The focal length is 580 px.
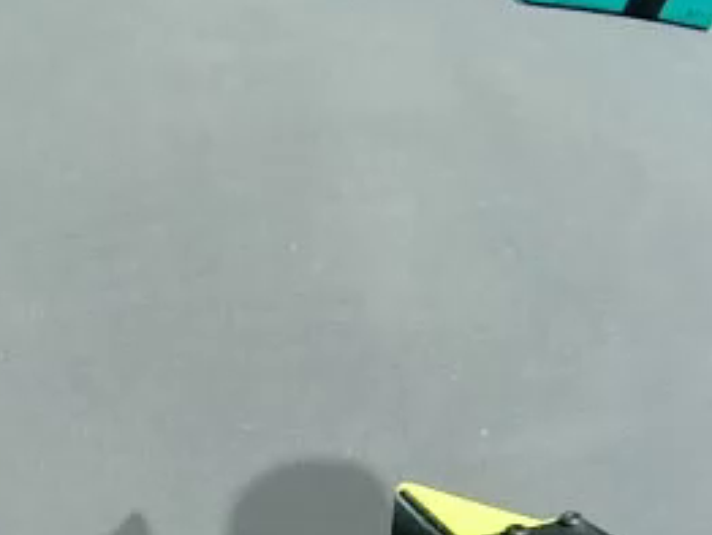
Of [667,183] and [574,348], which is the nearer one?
[574,348]

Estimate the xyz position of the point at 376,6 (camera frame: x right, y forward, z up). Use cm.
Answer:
(2.6, 40.8, 19.5)

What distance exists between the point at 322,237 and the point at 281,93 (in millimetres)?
105

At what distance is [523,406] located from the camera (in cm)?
26.4

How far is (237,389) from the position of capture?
0.784 ft

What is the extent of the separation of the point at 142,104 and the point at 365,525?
0.257 meters

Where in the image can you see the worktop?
(256, 156)

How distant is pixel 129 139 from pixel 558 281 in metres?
0.250

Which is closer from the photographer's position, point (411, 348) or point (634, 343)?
point (411, 348)

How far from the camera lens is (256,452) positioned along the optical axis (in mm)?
227

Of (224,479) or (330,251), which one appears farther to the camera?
(330,251)

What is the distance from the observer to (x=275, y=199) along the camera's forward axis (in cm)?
29.4

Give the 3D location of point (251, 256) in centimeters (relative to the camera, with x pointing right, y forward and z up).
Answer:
(-5.0, 27.4, 0.5)

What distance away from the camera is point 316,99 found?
34.0cm

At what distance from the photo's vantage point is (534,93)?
1.278 feet

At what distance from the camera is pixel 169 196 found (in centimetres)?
28.2

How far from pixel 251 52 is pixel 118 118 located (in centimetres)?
10.1

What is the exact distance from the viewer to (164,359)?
0.780 ft
